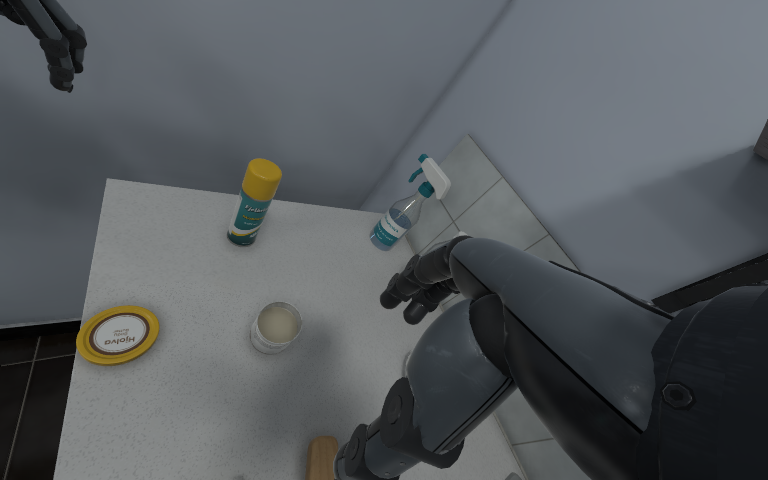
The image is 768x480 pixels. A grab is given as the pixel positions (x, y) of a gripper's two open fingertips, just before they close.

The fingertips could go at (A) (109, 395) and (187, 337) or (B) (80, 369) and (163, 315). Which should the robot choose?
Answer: B

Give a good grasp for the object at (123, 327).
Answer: [[63, 350], [169, 323]]

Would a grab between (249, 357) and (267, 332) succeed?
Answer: Yes

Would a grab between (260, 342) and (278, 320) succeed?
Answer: No

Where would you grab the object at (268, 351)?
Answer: [[238, 327], [284, 362]]

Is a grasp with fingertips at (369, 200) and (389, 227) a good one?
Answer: No

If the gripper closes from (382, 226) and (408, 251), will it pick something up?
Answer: No

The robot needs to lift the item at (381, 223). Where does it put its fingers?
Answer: [[380, 214], [402, 241]]

